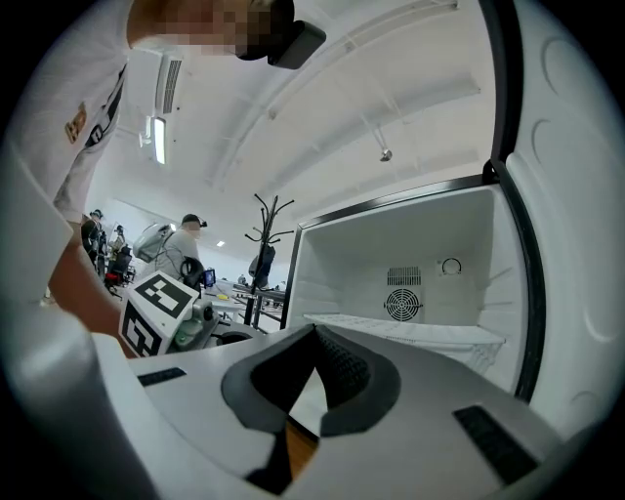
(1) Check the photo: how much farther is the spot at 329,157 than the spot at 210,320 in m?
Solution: 2.977 meters
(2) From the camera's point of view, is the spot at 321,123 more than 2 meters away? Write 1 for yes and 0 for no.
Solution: 1
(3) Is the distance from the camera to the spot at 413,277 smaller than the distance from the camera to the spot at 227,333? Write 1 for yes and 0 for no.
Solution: 0
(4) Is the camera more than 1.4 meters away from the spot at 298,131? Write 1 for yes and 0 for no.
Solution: 1
